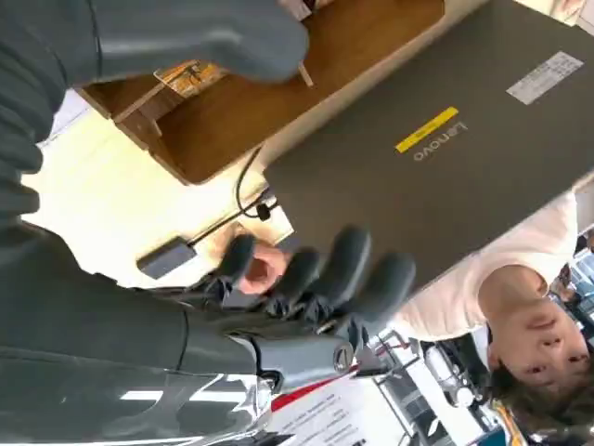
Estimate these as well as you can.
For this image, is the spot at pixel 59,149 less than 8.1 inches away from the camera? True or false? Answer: False
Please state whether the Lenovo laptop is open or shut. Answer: Open
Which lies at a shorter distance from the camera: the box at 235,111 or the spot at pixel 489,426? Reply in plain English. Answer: Between the spot at pixel 489,426 and the box at 235,111, the nearer to the camera turns out to be the box at 235,111.
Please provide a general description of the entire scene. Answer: A dark robotic hand extends over a pale work surface that holds a Lenovo laptop, a brown open-topped container and a black rectangular device with a cable. A person in a light-coloured top is behind the laptop and appears upside down in the image. Papers and a cluttered indoor space are visible in the background.
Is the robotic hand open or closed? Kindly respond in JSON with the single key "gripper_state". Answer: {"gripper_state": "open"}
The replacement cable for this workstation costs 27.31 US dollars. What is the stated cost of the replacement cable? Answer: The stated cost of the replacement cable is 27.31 US dollars.
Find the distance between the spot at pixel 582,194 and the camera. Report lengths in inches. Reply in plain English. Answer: The distance from the camera to the spot at pixel 582,194 is 104 inches.
